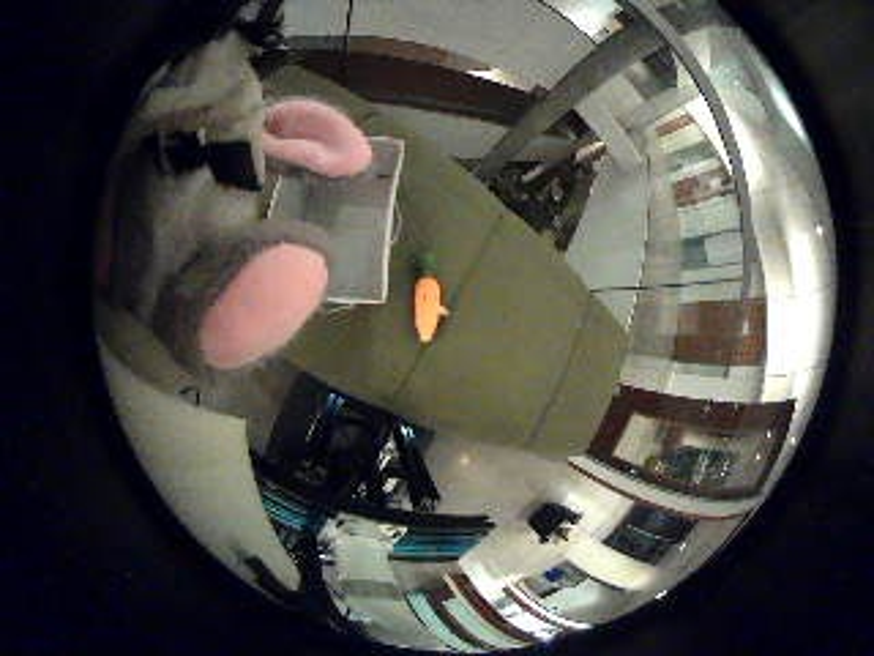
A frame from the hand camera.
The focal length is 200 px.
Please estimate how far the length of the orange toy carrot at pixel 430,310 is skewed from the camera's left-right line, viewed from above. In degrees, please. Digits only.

87

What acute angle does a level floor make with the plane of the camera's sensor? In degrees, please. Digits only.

18

